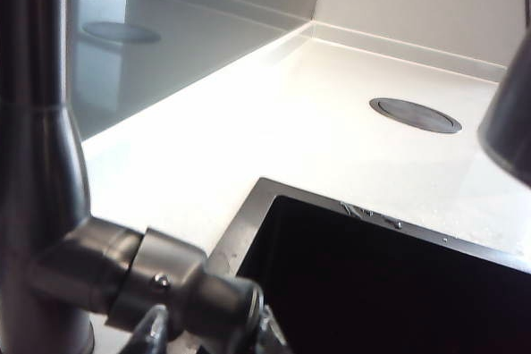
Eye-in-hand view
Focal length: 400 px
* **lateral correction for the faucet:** left
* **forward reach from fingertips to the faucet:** 0.059 m
